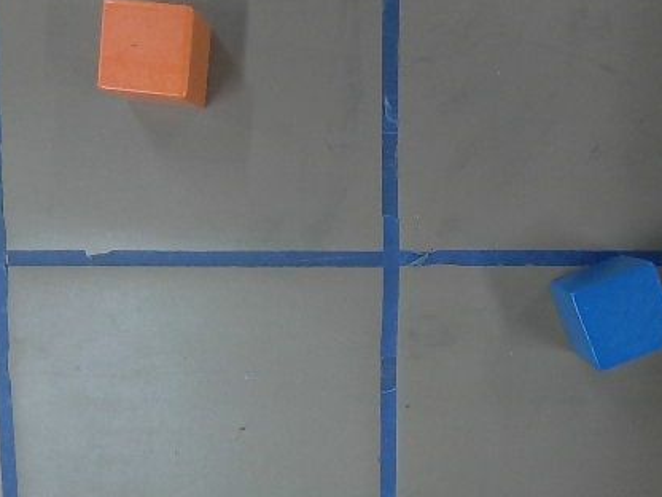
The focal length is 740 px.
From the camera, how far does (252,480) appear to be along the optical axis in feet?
1.55

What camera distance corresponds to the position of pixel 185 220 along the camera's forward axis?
46.3 centimetres

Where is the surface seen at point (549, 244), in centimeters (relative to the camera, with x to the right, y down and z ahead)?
(13.5, -0.2, 45.4)

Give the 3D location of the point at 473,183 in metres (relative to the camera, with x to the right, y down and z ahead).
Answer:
(0.087, -0.039, 0.454)

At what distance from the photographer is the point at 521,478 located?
46.4 centimetres

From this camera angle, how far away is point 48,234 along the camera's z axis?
46.7cm

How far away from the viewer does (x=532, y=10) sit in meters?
0.45

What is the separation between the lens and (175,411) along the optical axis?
471 mm

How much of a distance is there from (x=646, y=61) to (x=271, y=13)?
0.23 metres

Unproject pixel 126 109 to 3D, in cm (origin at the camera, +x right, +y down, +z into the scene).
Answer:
(-12.4, -8.4, 46.0)

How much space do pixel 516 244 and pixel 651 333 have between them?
95 mm

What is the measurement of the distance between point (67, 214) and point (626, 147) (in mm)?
345

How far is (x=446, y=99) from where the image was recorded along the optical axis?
45.1cm

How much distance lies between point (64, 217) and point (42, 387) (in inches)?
4.33

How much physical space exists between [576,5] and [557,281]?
16.4 cm

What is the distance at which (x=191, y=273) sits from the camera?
46.5 cm

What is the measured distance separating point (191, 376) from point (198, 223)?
0.10 m

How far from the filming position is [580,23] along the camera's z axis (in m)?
0.45
